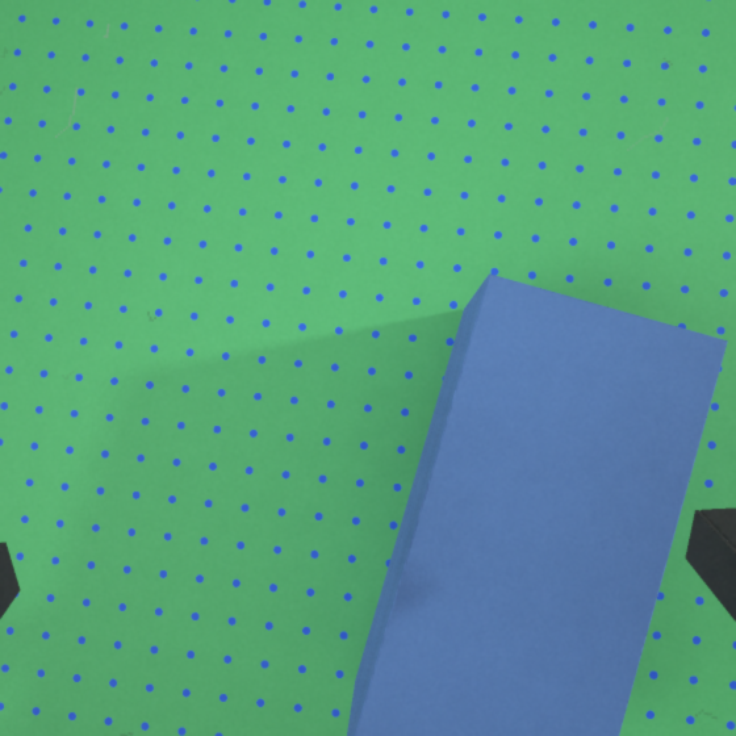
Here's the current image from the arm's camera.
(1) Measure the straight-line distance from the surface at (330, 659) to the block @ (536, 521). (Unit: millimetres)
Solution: Somewhere around 87 millimeters.
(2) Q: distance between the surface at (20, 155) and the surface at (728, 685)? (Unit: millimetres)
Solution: It's about 263 millimeters.
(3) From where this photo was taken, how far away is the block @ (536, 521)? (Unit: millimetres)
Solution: I'd estimate 127 millimeters.
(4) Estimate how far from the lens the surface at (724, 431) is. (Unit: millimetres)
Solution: Maybe 176 millimeters.
